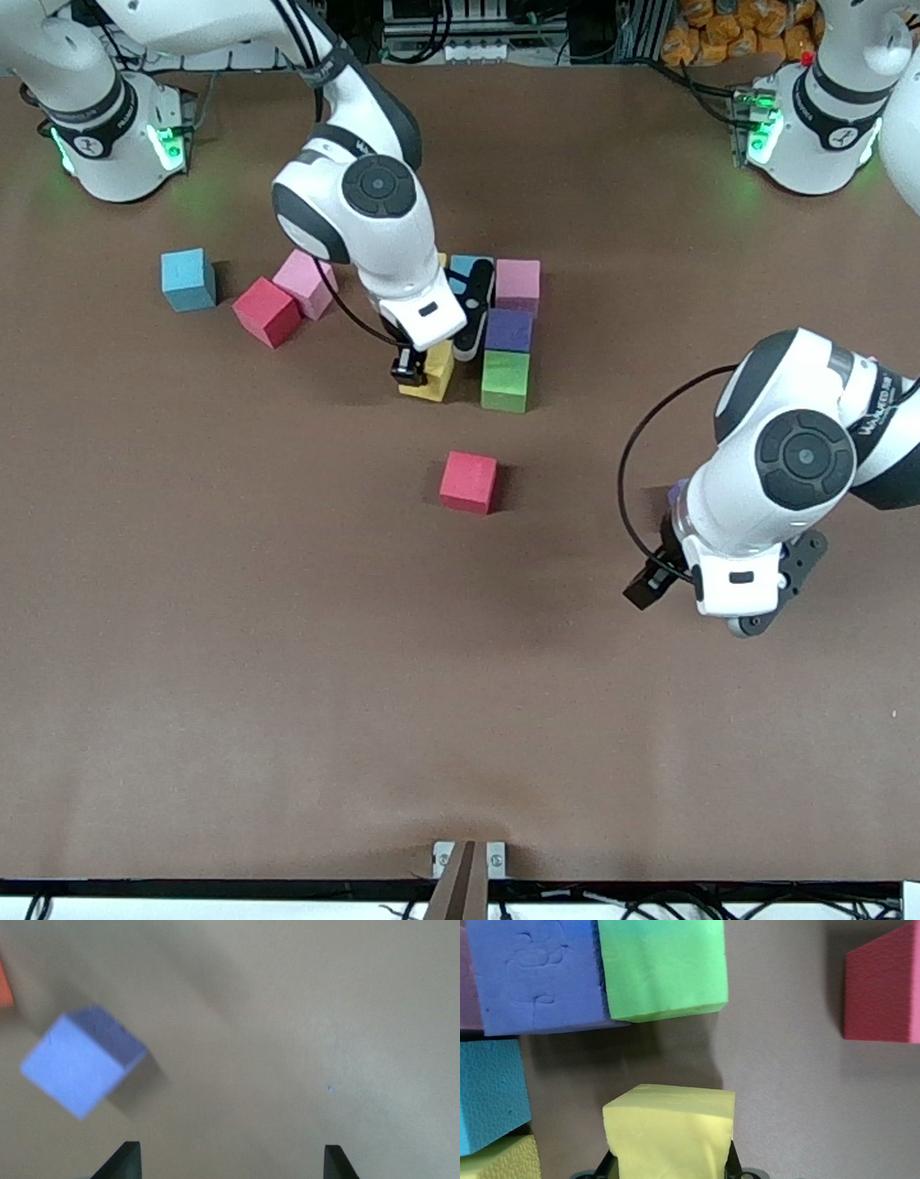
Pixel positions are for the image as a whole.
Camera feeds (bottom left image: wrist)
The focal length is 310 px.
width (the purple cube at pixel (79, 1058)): 65 mm
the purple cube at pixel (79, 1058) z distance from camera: 237 mm
